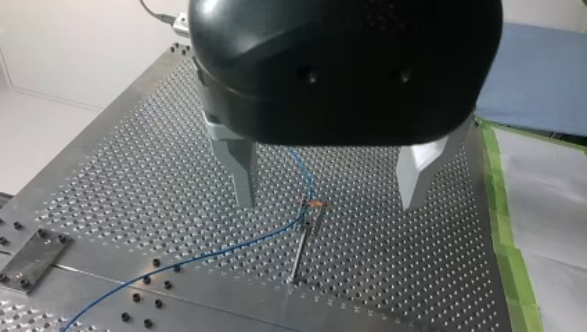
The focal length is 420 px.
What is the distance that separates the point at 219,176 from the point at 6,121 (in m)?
1.51

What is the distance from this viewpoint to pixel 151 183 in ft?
2.39

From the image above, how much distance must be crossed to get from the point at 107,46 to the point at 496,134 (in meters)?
1.46

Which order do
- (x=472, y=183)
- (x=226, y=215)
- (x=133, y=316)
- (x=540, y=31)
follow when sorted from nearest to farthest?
1. (x=133, y=316)
2. (x=226, y=215)
3. (x=472, y=183)
4. (x=540, y=31)

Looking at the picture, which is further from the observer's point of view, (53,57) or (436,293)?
(53,57)

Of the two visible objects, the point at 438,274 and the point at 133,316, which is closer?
the point at 133,316

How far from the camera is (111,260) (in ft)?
1.97

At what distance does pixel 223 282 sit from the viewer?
604mm

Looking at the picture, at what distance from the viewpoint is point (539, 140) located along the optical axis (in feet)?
3.51

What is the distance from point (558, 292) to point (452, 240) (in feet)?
0.60

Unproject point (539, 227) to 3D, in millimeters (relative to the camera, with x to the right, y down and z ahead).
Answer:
(464, 93, 814)

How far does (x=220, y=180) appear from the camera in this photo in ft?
2.50

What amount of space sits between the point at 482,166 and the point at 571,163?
26.3cm

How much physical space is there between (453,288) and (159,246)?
45.9cm

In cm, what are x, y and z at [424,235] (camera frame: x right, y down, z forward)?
(22.2, 10.0, 74.1)

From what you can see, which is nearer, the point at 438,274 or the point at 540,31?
the point at 438,274

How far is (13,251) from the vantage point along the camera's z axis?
58.5 cm

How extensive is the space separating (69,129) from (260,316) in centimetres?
159.1

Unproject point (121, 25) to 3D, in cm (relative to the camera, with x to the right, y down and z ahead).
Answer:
(-66.9, -58.1, 159.6)

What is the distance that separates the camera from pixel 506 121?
1.10m

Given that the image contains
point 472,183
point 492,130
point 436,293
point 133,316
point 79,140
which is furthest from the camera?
point 492,130

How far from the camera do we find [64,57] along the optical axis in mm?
1753

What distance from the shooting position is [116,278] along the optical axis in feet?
1.91
